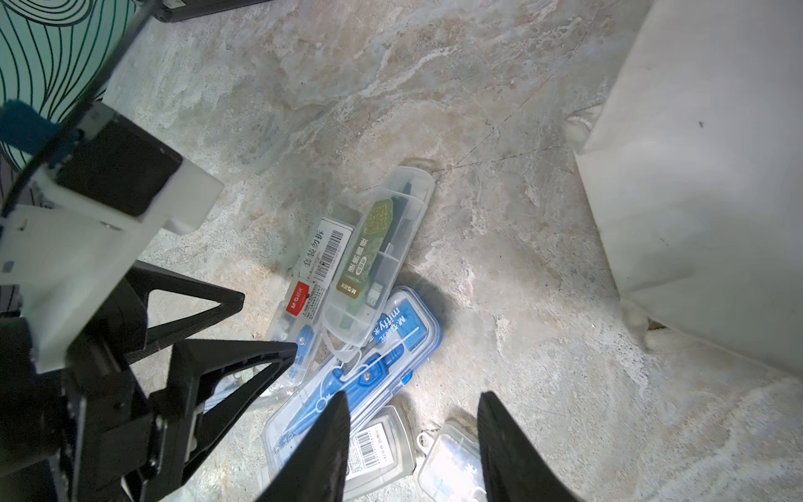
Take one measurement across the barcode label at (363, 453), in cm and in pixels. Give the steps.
Physical span ≈ 2.7 cm
Edges: (357, 433), (370, 471)
Span in the image = √((370 − 357)² + (471 − 433)²) = 40 px
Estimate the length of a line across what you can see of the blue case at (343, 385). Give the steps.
Physical span ≈ 5.3 cm
Edges: (321, 364), (373, 414)
Span in the image = √((373 − 321)² + (414 − 364)²) = 72 px
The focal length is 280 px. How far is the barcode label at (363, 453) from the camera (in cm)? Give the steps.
Depth = focal length × physical span ÷ span in the image = 280 × 2.7 ÷ 40 = 18.9 cm
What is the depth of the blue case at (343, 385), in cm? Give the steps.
Depth = focal length × physical span ÷ span in the image = 280 × 5.3 ÷ 72 = 20.6 cm
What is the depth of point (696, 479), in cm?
15.3
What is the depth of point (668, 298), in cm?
15.8
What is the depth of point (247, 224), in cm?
28.5
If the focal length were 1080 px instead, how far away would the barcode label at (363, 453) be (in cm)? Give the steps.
Depth = focal length × physical span ÷ span in the image = 1080 × 2.7 ÷ 40 = 72.9 cm
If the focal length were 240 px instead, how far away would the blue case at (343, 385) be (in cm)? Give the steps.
Depth = focal length × physical span ÷ span in the image = 240 × 5.3 ÷ 72 = 17.7 cm
